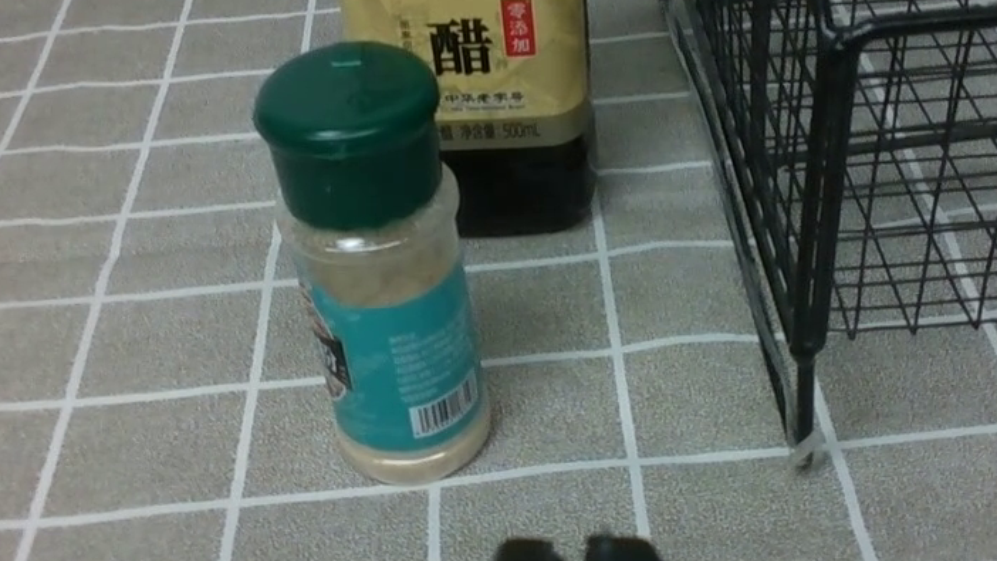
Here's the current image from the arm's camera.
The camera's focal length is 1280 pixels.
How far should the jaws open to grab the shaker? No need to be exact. Something like 3 centimetres.
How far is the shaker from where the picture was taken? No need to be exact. Maybe 25 centimetres.
